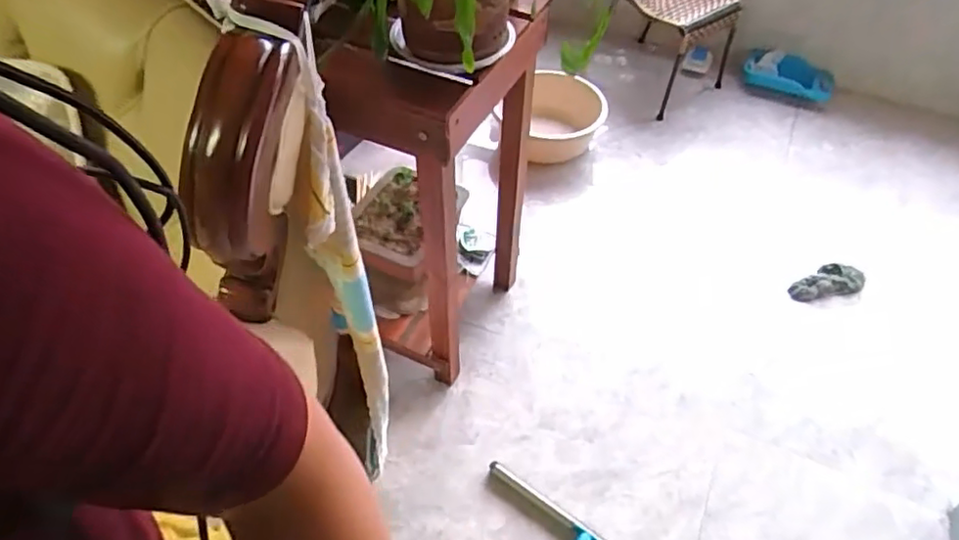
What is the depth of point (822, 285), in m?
1.683
